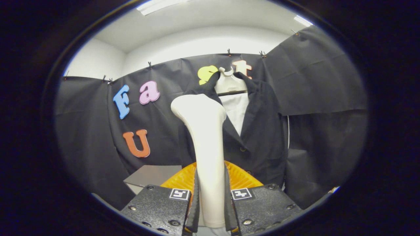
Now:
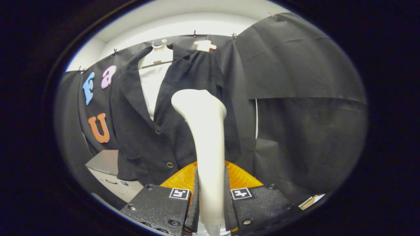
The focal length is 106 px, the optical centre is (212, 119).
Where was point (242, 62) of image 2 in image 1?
[275, 81]
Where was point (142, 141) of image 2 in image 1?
[230, 159]
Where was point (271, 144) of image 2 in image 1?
[301, 152]
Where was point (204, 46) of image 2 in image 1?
[242, 67]
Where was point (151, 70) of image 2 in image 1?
[232, 99]
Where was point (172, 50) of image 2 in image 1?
[242, 80]
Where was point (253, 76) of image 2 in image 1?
[286, 95]
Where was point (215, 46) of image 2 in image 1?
[250, 67]
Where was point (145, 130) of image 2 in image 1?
[235, 149]
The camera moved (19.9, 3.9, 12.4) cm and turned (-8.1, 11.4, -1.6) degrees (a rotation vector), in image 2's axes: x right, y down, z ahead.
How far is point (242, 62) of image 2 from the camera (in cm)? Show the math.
Same point in image 1: (275, 81)
Lens distortion: too large to triangulate
Depth ≈ 78.9 cm
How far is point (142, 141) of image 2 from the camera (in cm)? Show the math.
Same point in image 1: (230, 159)
Lens distortion: too large to triangulate
Depth ≈ 26.2 cm
